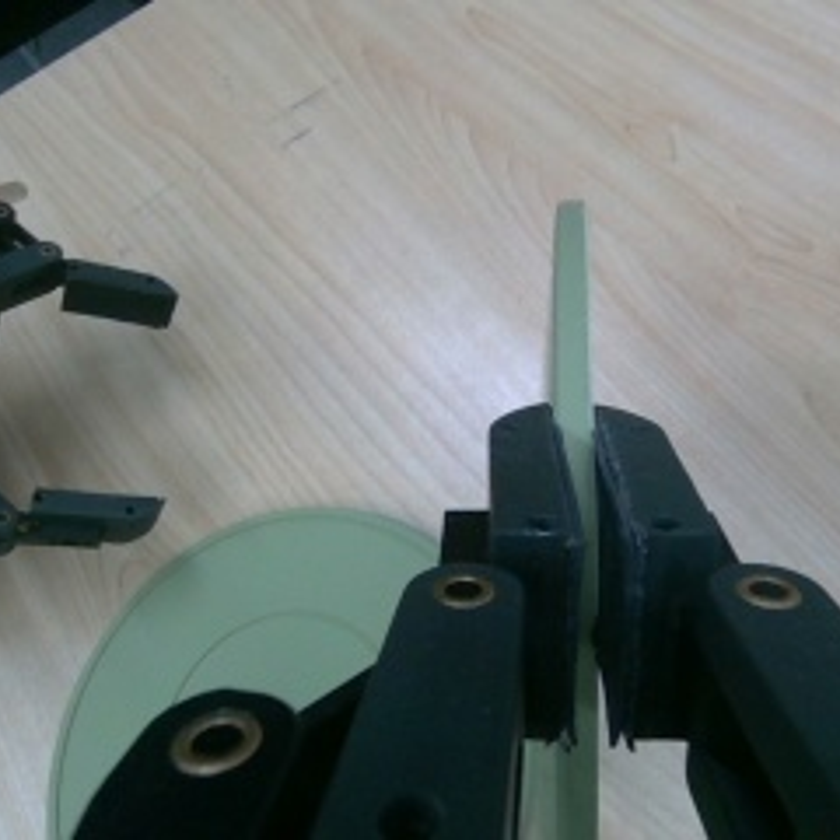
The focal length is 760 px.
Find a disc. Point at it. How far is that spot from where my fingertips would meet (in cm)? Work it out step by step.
Where the fingertips would meet: at (562, 477), depth: about 11.2 cm
Disc: at (260, 617), depth: about 26.1 cm
Forward = object depth - fingertip depth = 26.1 - 11.2 = 14.9 cm
Right of the fingertips: about -9.2 cm
Down from the fingertips: about 5.9 cm
Total distance = sqrt(forward^2 + right^2 + down^2) = sqrt(14.9^2 + (-9.2)^2 + 5.9^2) = 18.5 cm
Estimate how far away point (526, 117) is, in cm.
36.4
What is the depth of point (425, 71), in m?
0.389
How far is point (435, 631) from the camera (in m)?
0.067
